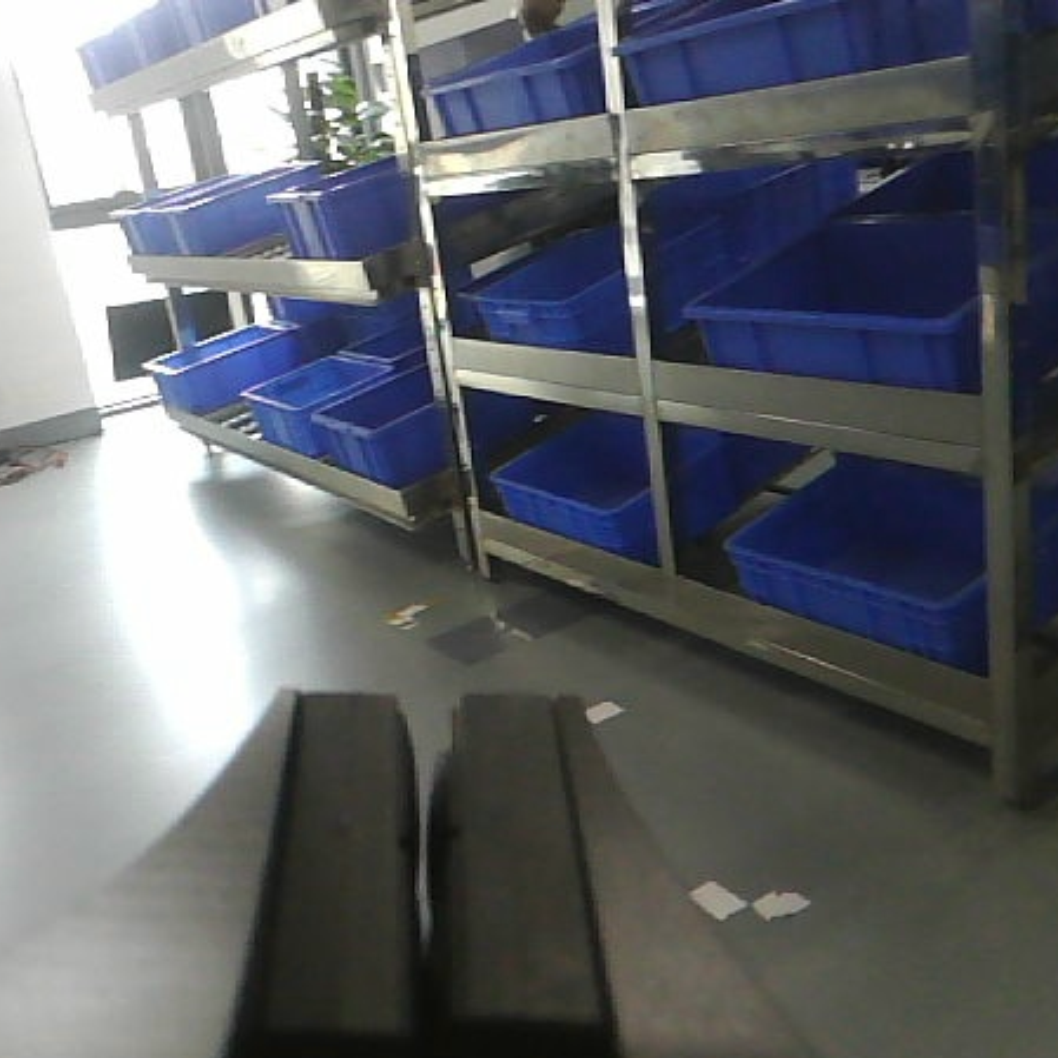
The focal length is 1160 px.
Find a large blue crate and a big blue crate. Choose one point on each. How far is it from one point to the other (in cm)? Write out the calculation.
Large blue crate: pixel (354, 213), depth ~ 265.3 cm
Big blue crate: pixel (873, 552), depth ~ 201.2 cm
Gap across the image ~ 118.3 cm
Depth gap = 265.3 - 201.2 = 64.1 cm
Distance = sqrt(gap across the image**2 + depth gap**2) = sqrt(118.3**2 + 64.1**2) = 134.5 cm
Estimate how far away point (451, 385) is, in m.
2.573
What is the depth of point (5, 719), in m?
2.413
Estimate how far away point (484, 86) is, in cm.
211.7
